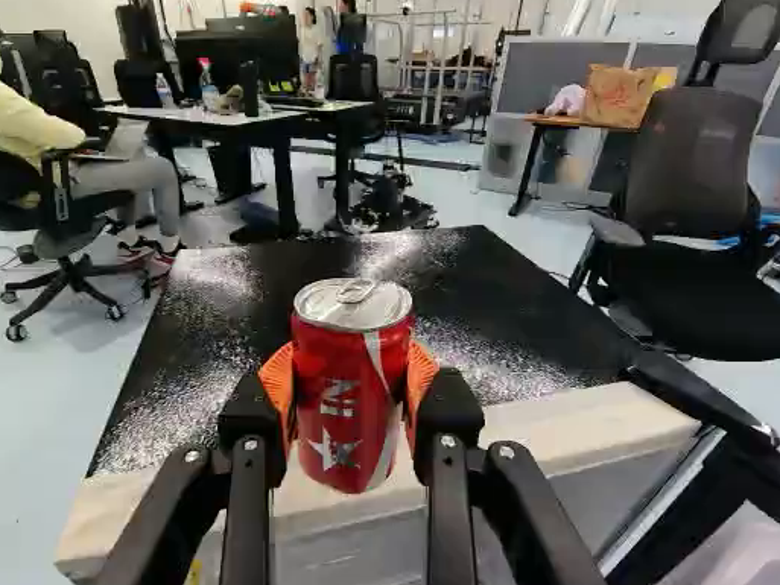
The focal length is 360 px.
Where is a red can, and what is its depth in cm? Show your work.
Pixel: (351, 424)
Endpoints: (351, 278), (351, 493)
Apparent span = 493 - 278 = 215 px
Physical span ≈ 10.8 cm
Depth = focal length * physical span / apparent span = 360 * 10.8 / 215 = 18.1 cm
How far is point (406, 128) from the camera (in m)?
5.61
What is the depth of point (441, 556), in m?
0.09
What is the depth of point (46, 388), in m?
1.34
